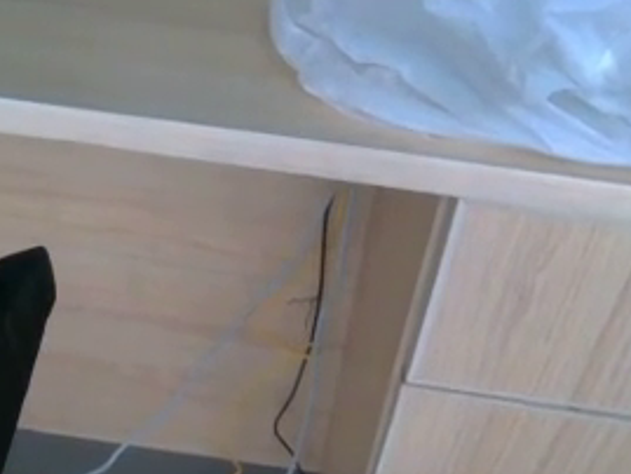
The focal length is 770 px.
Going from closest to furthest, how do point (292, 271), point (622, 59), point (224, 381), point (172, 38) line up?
point (622, 59) < point (172, 38) < point (292, 271) < point (224, 381)

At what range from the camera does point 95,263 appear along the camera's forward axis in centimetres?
103.9

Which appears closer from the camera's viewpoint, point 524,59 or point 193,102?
point 524,59

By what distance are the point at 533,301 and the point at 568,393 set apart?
7.3 cm

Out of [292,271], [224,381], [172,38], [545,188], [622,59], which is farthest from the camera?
[224,381]

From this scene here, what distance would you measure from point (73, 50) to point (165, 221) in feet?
1.991

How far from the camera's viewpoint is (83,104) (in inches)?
13.43

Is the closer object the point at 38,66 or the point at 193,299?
the point at 38,66

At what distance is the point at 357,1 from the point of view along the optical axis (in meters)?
0.344

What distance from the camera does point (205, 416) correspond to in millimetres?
1224

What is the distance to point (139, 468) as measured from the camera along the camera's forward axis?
124.5 cm

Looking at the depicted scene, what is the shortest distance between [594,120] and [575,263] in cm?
7.6

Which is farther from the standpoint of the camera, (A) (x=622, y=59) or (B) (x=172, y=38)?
(B) (x=172, y=38)

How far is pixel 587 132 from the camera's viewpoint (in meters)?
0.326

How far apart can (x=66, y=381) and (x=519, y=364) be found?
3.102 feet

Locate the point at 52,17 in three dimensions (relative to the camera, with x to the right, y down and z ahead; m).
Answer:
(-0.137, -0.114, 0.414)

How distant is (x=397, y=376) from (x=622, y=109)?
7.69 inches

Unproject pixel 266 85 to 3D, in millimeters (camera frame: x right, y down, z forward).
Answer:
(-23, -71, 376)

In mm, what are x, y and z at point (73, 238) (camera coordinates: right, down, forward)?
(-315, 3, 1016)

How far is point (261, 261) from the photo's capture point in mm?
1010

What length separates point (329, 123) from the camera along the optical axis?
353 mm

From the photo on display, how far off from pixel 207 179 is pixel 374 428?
0.520 metres

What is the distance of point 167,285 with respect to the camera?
3.449 ft
